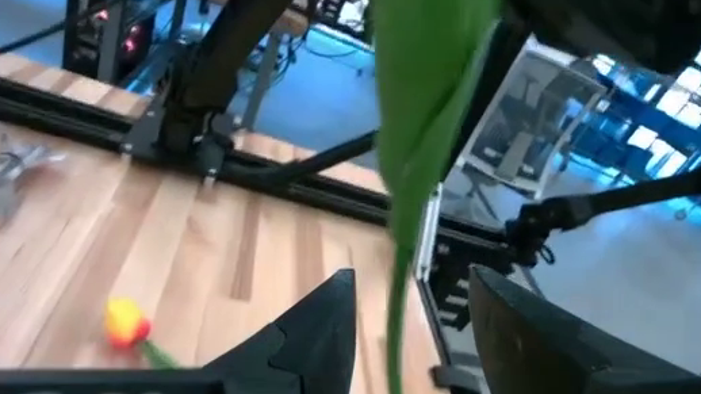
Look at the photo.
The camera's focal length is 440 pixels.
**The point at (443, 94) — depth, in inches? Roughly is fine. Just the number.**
3

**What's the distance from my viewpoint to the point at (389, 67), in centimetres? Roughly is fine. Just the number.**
8

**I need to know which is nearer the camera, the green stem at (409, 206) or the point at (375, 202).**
green stem at (409, 206)

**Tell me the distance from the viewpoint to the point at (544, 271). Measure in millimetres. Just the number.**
2616

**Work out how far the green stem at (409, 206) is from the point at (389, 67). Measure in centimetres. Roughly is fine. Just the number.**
3

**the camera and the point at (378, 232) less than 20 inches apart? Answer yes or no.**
no

